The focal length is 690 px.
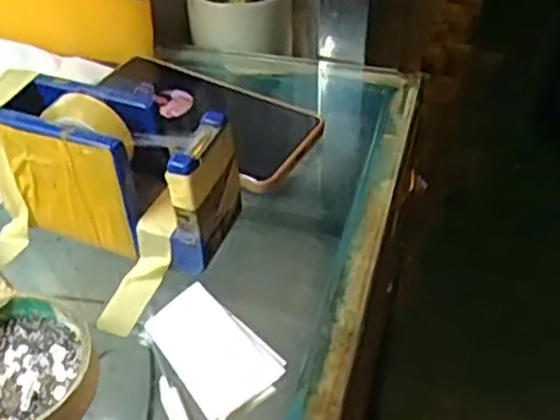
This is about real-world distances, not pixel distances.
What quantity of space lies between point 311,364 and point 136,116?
0.507 feet

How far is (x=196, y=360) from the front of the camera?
32.9cm

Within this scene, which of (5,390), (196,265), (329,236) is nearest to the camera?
(5,390)

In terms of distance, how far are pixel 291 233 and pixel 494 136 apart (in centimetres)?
21.2

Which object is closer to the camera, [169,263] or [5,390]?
[5,390]

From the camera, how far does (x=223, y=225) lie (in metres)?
0.371

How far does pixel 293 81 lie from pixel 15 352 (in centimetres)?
29.1

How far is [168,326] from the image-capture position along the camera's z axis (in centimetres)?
34.2

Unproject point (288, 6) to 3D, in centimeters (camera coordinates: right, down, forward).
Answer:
(0.7, -16.1, 54.6)

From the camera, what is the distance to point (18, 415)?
314 mm

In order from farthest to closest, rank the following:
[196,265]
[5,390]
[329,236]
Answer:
[329,236], [196,265], [5,390]

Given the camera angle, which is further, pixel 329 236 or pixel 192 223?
pixel 329 236

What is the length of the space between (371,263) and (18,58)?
1.114 feet

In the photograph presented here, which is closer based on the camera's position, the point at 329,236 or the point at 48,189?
the point at 48,189

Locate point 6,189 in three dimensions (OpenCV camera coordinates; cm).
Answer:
(-15.4, -1.2, 38.8)

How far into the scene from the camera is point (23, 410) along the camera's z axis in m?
0.316

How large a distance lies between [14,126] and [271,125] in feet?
0.886

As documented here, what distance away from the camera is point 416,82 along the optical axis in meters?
0.505

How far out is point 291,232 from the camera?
646mm

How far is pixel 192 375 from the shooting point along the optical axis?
325 mm

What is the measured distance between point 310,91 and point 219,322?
0.251 meters

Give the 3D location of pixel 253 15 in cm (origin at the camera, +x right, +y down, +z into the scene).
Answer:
(-2.1, -14.8, 52.5)

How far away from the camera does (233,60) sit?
1.769ft
